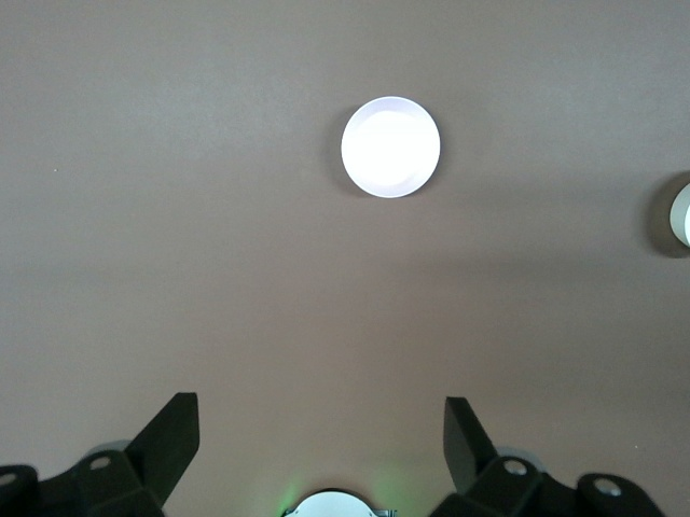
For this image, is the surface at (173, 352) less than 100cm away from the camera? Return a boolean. True
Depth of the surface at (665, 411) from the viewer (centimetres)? ~62.1cm.
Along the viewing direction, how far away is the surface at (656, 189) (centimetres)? ~54.7cm.
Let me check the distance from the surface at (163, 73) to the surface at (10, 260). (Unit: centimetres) ~36.2cm.
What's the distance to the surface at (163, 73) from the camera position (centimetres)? ~54.0cm.
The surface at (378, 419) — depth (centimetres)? ~65.0cm.
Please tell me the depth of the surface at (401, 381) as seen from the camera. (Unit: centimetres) ~63.2cm.
